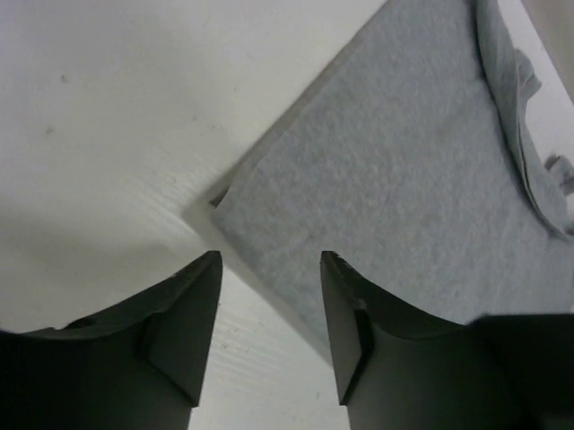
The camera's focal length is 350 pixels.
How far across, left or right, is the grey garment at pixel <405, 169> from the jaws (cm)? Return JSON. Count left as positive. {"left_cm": -10.2}
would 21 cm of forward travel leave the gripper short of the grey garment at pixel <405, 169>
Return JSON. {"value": false}
